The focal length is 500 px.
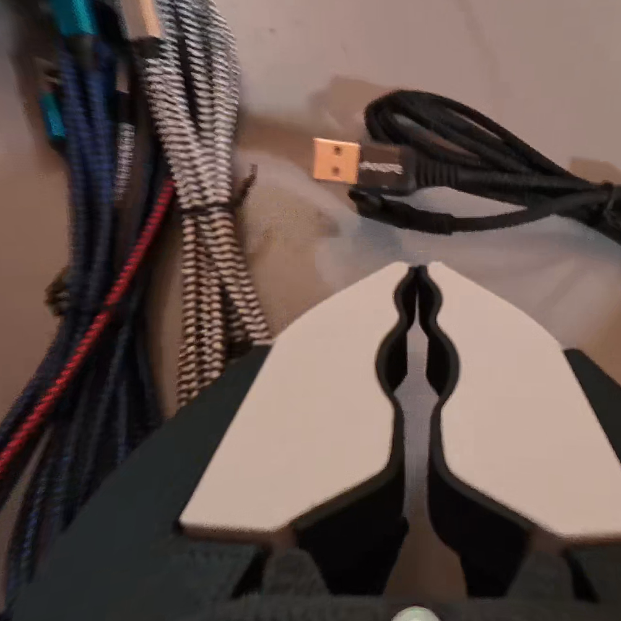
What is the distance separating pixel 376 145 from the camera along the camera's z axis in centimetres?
14.2

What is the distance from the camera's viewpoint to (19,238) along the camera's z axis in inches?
6.89

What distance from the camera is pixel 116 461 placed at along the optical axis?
8.2 cm

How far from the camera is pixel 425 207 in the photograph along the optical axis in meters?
0.172

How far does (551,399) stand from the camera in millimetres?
79

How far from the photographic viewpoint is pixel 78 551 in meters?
0.071
